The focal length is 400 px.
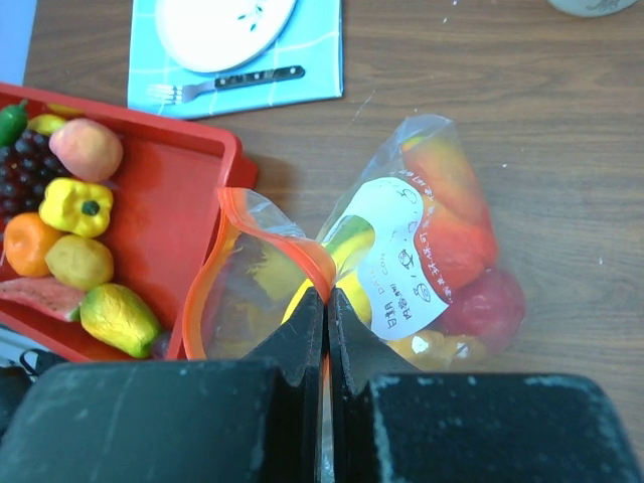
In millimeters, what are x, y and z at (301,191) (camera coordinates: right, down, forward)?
(-33, -63, 449)

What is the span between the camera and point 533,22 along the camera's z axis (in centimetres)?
37.9

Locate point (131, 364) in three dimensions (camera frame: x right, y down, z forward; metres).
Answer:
(-0.017, 0.010, 0.033)

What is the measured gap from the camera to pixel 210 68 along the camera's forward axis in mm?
487

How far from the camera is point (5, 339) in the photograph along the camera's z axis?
1.959ft

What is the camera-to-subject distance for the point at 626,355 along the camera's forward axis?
0.34 meters

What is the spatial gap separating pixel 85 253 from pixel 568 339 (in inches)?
21.14

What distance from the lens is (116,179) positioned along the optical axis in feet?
1.76

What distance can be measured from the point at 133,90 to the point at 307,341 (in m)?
0.57

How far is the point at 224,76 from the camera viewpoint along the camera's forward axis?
0.49 m

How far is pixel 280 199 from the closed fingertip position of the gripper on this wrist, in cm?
32.1

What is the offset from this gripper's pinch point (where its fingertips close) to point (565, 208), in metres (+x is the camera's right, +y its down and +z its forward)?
(0.217, -0.054, 0.210)

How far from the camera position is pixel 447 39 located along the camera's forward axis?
0.41 metres

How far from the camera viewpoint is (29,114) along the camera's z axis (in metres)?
0.54

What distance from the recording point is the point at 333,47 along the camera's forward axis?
441 mm

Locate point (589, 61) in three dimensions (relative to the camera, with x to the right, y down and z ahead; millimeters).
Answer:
(239, -172, 361)

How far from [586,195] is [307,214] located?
272 mm

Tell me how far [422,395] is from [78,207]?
559 mm

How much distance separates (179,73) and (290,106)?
0.563 ft

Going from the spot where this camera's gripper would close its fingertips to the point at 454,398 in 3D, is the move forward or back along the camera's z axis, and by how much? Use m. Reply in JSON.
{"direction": "back", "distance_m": 0.118}

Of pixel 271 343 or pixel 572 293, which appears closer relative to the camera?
pixel 271 343

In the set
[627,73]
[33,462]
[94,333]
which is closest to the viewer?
[33,462]

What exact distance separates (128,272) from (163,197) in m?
0.11

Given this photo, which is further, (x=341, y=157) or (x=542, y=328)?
(x=341, y=157)

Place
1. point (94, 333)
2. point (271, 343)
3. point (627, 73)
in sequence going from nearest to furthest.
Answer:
point (271, 343)
point (627, 73)
point (94, 333)

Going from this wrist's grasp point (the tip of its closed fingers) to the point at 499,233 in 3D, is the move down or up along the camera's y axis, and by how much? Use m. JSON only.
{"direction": "up", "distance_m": 0.031}

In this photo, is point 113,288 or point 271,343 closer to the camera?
point 271,343
